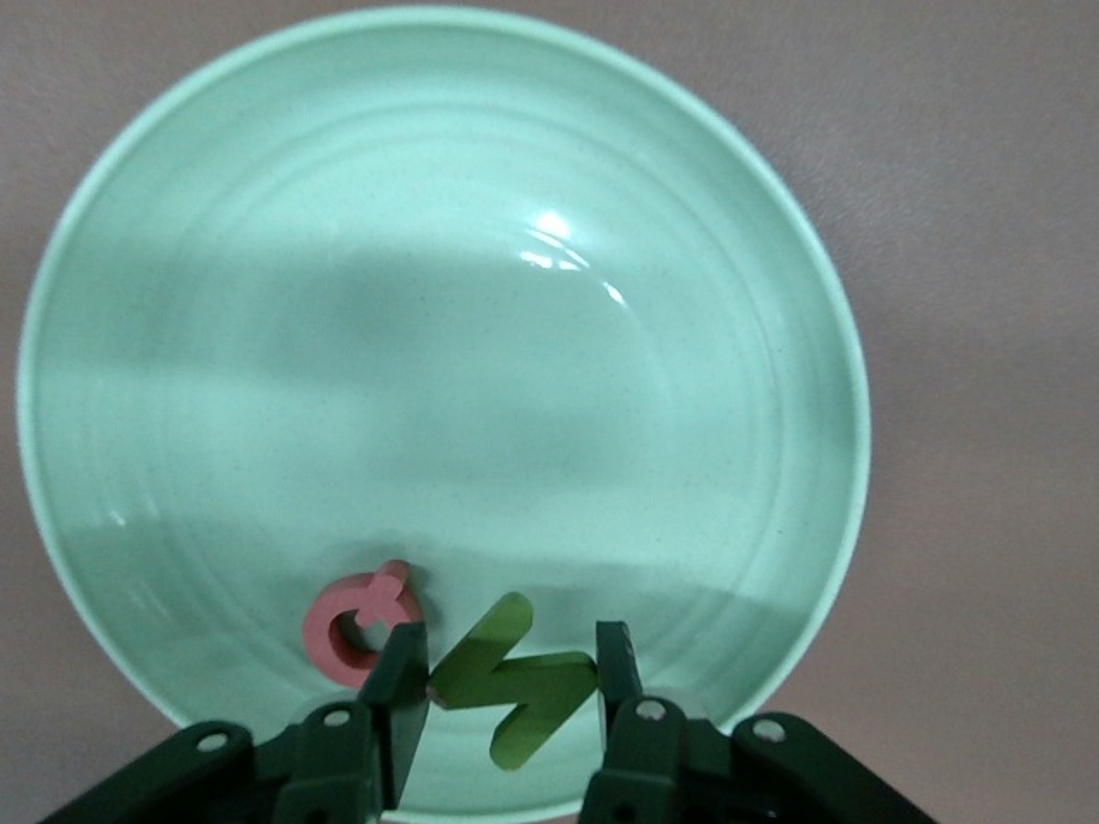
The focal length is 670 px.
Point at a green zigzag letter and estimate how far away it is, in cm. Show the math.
Position in the image: (514, 689)
Endpoints: (465, 635), (560, 727)
Size in pixels = sqrt((560 - 465)^2 + (727 - 635)^2) = 132 px
Real size ≈ 3.0 cm
Distance from the camera = focal length * real size / size in pixels = 670 * 3.0 / 132 = 15.2 cm
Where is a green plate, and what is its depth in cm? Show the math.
Position in the image: (449, 258)
Endpoints: (18, 379), (863, 363)
Size in pixels = sqrt((863 - 18)^2 + (379 - 363)^2) = 845 px
Real size ≈ 19.2 cm
Distance from the camera = focal length * real size / size in pixels = 670 * 19.2 / 845 = 15.2 cm
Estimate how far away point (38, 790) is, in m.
0.208
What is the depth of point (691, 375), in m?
0.167
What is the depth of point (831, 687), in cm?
19.1
